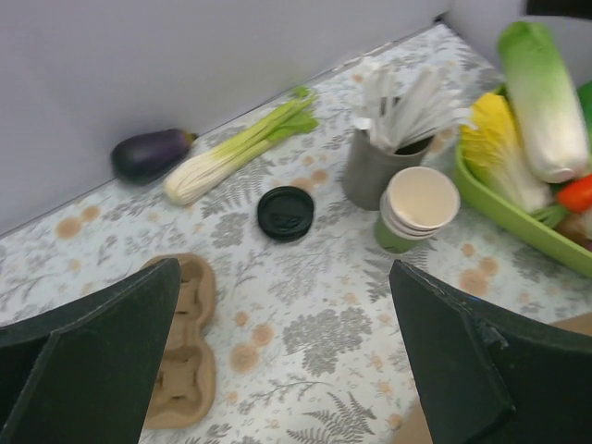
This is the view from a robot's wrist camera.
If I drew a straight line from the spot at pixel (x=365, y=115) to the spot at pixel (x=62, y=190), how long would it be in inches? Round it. about 20 in
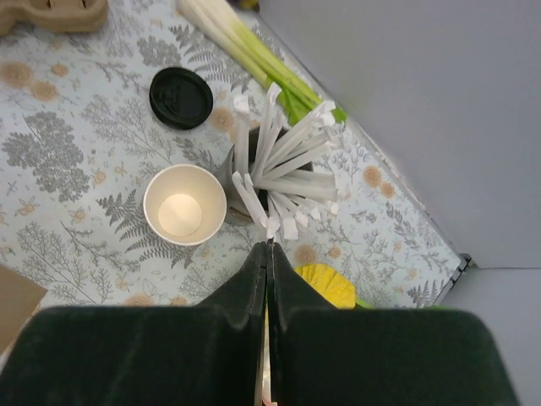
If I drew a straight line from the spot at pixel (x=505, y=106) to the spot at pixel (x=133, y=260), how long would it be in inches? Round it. about 21 in
